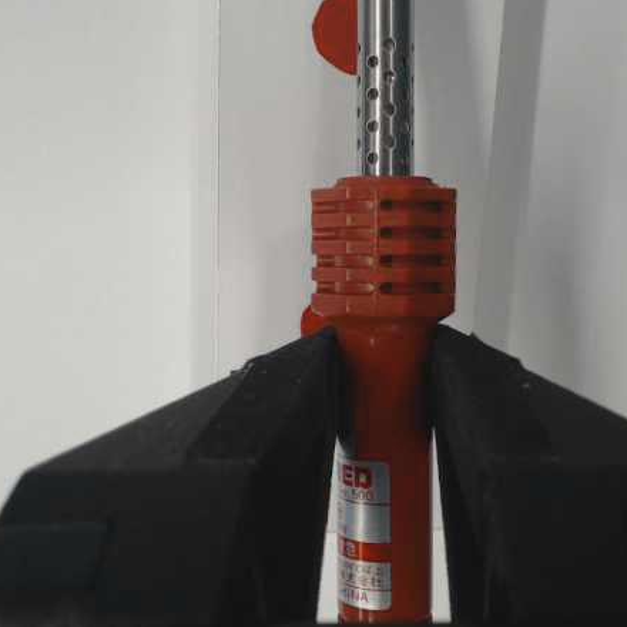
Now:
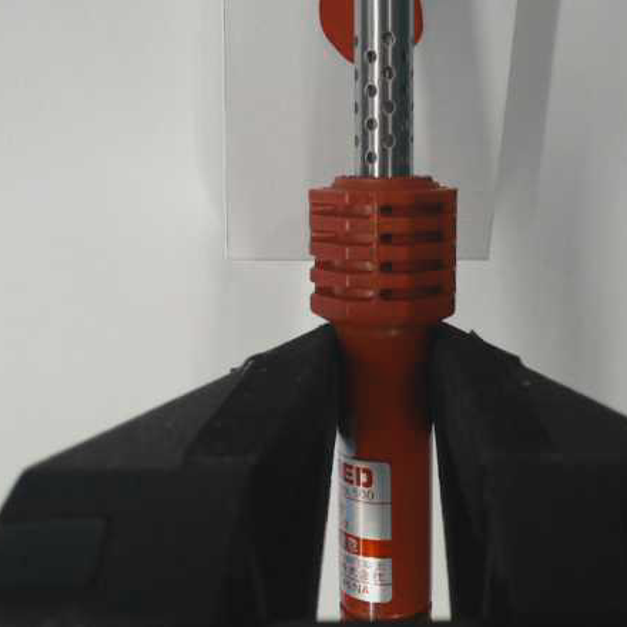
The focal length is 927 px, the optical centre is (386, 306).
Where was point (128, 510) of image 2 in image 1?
on the gripper
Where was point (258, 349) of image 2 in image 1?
hidden
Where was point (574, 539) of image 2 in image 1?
on the gripper
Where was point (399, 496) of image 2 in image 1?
moved
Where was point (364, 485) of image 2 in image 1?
moved
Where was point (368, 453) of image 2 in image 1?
moved
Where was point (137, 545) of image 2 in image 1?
on the gripper
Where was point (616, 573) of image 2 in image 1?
on the gripper
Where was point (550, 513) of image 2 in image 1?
on the gripper
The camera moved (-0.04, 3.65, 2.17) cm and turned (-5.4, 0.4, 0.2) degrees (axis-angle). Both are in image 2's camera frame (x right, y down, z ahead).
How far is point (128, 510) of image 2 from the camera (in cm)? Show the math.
In image 1: it moves with the camera, so can't triangulate
Estimated depth ≈ 7.6 cm
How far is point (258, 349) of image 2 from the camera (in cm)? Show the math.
In image 1: hidden, so can't triangulate
Estimated depth ≈ 23.1 cm
